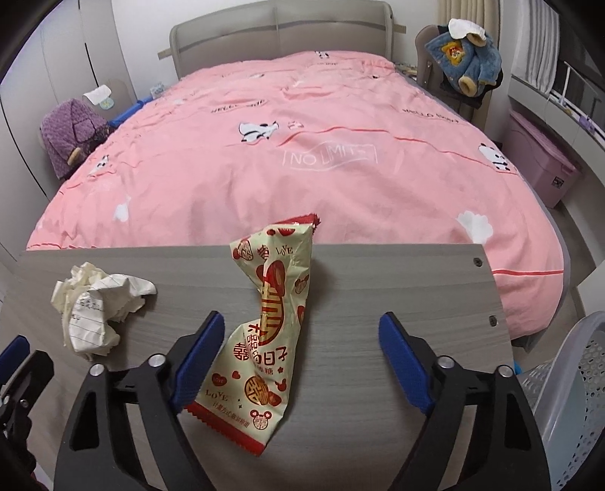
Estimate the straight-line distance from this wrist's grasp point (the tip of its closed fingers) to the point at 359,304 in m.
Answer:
0.033

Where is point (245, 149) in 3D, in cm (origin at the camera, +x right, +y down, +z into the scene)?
(-10.1, -18.2, 37.0)

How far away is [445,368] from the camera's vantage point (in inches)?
2.47

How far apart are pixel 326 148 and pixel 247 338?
29.9 centimetres

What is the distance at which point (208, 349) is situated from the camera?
89mm

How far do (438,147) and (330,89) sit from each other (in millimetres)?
446

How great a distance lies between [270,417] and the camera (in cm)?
9.3

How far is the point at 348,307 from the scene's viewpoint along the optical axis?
130mm

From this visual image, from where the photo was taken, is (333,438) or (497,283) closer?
(333,438)

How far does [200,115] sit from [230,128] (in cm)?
20.2

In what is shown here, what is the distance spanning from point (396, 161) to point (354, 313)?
0.845 ft

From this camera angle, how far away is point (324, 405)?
100 mm

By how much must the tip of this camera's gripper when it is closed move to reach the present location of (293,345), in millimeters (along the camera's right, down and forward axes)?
(-5, 7, -26)

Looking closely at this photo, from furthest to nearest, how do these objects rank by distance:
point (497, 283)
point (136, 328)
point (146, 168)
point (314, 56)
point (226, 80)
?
point (314, 56) → point (226, 80) → point (146, 168) → point (497, 283) → point (136, 328)

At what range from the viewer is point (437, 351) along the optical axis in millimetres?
109

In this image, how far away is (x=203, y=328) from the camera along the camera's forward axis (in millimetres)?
91

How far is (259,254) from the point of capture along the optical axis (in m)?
0.104

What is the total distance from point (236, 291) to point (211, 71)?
179.6cm

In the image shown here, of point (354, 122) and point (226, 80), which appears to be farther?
point (226, 80)

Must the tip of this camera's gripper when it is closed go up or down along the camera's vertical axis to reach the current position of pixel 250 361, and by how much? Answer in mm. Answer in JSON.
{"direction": "down", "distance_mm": 18}

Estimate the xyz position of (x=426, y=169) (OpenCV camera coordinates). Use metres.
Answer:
(0.184, -0.125, 0.294)

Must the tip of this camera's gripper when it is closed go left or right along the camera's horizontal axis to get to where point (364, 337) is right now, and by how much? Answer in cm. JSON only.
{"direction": "right", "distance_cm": 3.3}

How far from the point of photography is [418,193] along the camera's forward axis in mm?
269

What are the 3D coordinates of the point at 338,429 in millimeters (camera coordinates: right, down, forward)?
(18, 89, 92)

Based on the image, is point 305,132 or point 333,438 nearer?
point 333,438

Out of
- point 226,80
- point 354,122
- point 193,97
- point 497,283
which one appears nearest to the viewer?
point 497,283

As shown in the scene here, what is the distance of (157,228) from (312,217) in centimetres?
25.9
